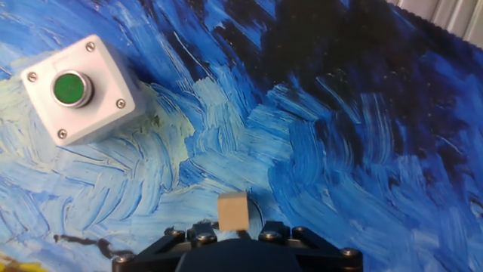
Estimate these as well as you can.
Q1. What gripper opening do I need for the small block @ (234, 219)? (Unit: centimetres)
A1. It's about 2.8 centimetres across.

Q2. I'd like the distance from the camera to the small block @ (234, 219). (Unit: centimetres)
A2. Roughly 31.9 centimetres from the viewpoint.

